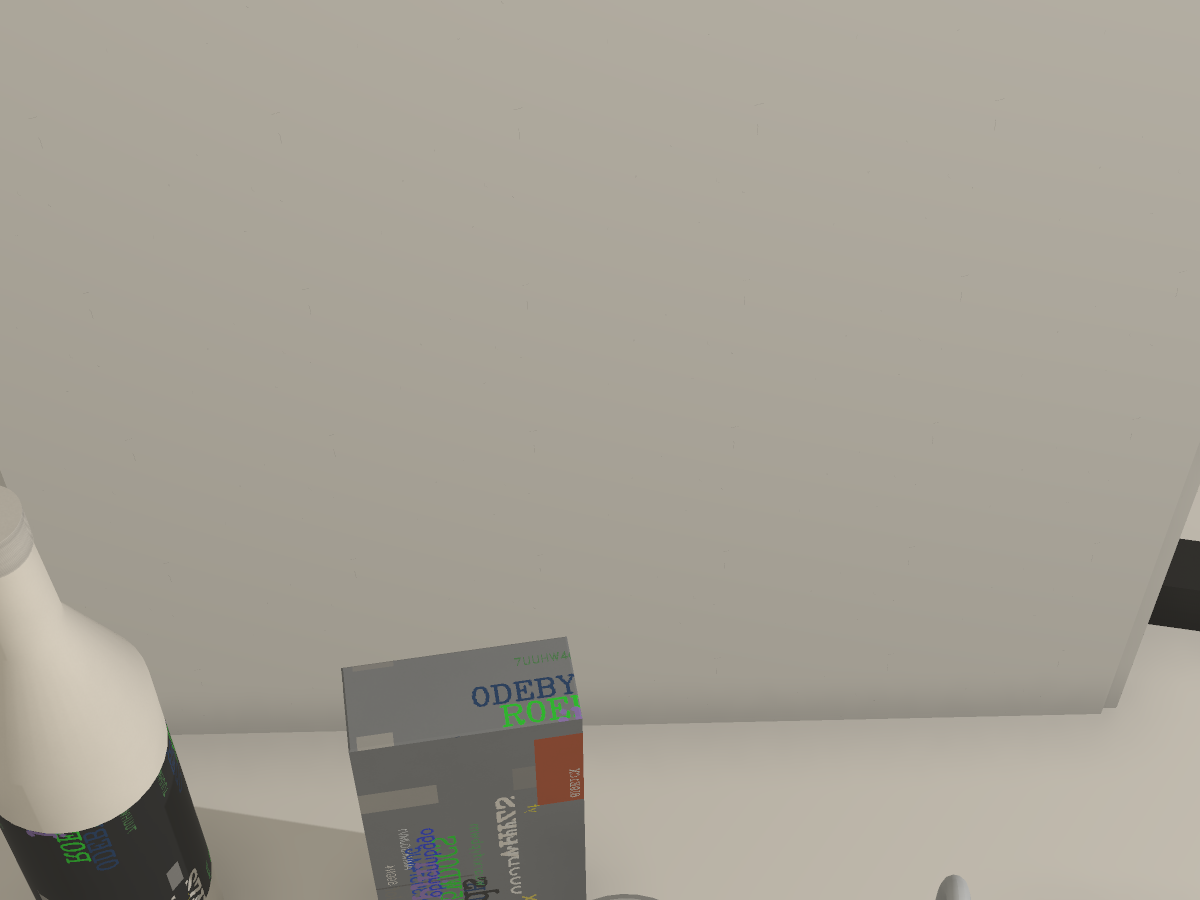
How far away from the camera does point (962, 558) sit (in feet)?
2.745

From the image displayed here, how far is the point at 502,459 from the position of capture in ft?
2.551

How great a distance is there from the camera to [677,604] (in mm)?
858

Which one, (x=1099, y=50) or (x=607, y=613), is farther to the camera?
(x=607, y=613)

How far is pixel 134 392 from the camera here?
74.1 centimetres

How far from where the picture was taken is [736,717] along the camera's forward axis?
931 millimetres

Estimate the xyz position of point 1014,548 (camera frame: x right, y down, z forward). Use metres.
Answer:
(0.187, 0.045, 0.832)

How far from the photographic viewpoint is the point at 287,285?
69.9cm

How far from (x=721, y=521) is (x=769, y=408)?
75 mm

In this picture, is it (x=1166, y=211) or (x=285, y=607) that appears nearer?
(x=1166, y=211)

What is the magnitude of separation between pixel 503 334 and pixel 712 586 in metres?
0.189

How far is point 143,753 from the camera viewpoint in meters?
0.725

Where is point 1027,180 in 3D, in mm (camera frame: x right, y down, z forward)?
(155, -98, 668)

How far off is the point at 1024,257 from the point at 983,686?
292 millimetres

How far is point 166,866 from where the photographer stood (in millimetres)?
778

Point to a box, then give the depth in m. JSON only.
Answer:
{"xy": [471, 773], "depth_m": 0.730}

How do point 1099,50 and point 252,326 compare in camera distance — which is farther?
point 252,326

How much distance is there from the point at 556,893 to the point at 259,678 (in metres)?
0.187
